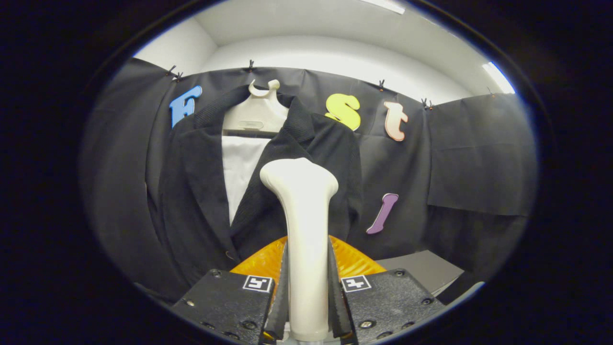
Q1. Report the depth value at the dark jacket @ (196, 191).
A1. ~19.6 centimetres.

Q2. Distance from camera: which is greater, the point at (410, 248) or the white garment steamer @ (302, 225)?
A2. The point at (410, 248).

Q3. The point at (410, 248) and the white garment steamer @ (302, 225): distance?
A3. ~113.5 centimetres.

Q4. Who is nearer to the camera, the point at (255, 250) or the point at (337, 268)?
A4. The point at (337, 268).

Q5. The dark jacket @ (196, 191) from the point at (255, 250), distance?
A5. ~14.2 centimetres.

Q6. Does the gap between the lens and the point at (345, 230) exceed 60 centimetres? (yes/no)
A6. No.

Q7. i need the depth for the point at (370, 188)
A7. ~75.6 centimetres.

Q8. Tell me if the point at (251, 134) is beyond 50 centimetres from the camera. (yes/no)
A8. No.

